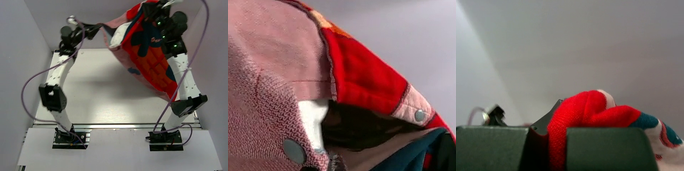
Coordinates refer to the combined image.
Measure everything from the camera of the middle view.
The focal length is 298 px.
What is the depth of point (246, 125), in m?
0.131
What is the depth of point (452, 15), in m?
0.808
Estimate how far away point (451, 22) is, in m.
0.809
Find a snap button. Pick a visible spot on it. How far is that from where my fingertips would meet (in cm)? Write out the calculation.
Where the fingertips would meet: pixel (328, 158), depth ≈ 14.9 cm
Snap button: pixel (293, 150), depth ≈ 12.5 cm
Ahead = object depth − fingertip depth = 12.5 − 14.9 = -2.4 cm
Right of the fingertips ≈ -1.4 cm
Down from the fingertips ≈ -0.6 cm
Total distance = √(ahead² + right² + down²) = √((-2.4)² + (-1.4)² + (-0.6)²) = 2.8 cm
